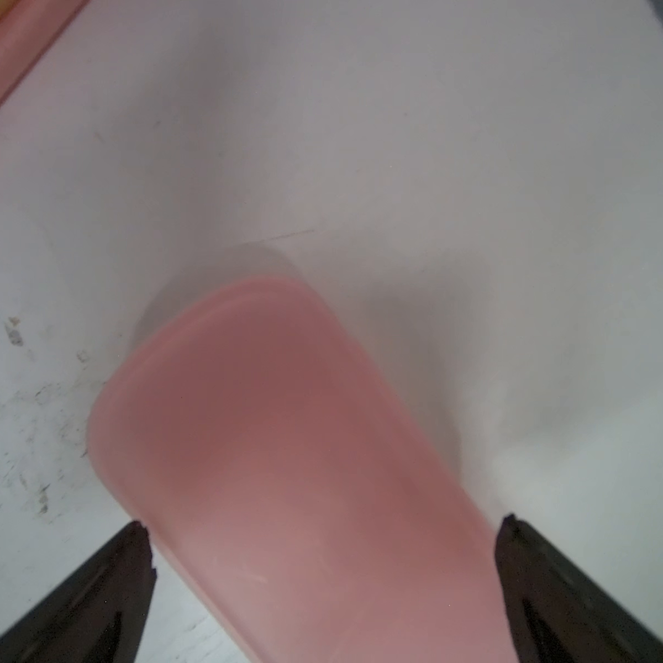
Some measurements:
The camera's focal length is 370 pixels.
Taken left-right from the claw, the pink pencil case seen at (x=257, y=443) is located 0.02 metres to the left.
To point straight at the pink pencil case seen at (x=257, y=443), the robot's hand shifts in its camera picture up.
